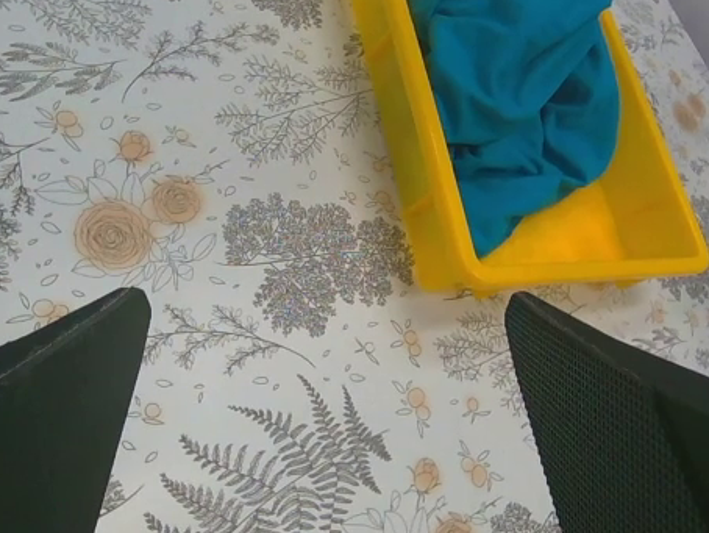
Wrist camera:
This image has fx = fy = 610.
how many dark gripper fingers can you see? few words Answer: two
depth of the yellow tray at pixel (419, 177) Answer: 0.39 m
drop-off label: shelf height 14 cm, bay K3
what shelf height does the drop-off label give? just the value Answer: 14 cm
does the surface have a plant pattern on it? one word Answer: yes
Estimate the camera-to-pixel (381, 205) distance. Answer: 0.41 m
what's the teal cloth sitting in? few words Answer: a yellow tray
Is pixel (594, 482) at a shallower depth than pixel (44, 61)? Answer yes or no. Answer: yes
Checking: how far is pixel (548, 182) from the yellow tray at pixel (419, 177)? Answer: 0.12 m
